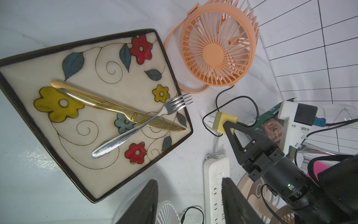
The forward offset of the strip @ (215, 174) from the gripper's fingertips along the gripper's pointing direction is 17 cm.
The approach-axis offset between the TCP and the orange desk fan @ (216, 48) is 16 cm.
To line up on the orange desk fan @ (216, 48), the camera view shows the gripper should go up.
To be in line with the strip @ (215, 174), the fingertips should slide 9 cm to the right.
To be in line with the orange desk fan @ (216, 48), the fingertips should slide 6 cm to the right.
